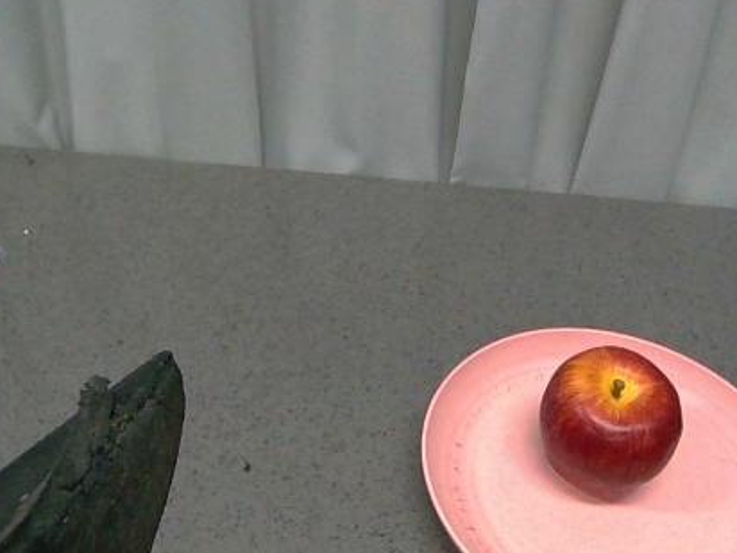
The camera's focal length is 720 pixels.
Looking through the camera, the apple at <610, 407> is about 395mm away.
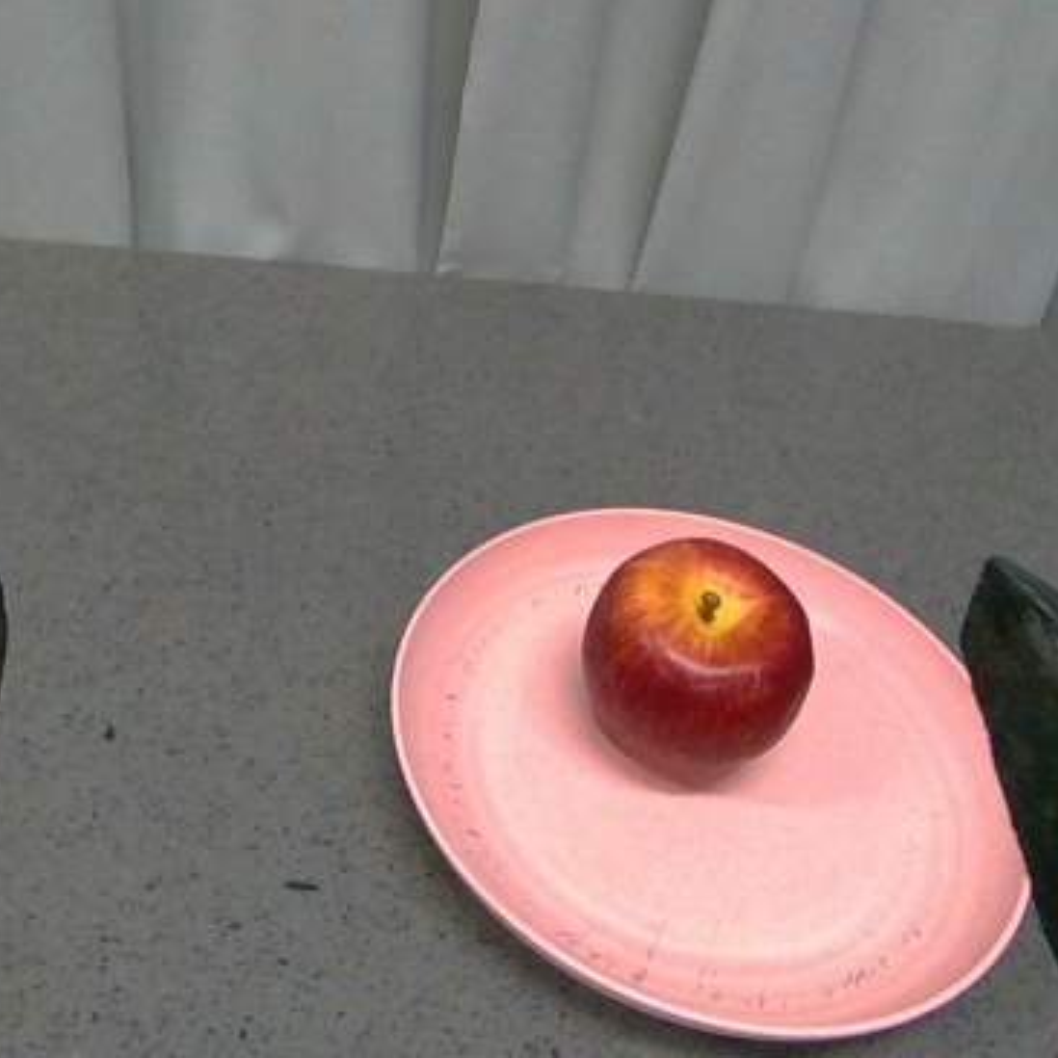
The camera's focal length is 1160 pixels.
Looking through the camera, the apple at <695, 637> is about 394mm away.
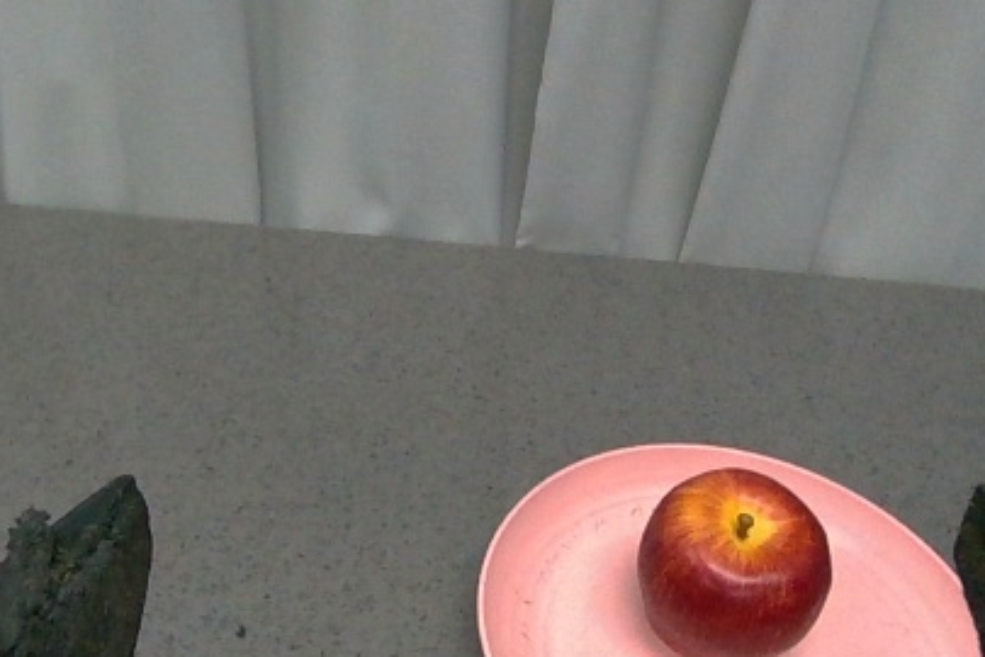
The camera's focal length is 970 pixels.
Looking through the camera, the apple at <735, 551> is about 395mm away.
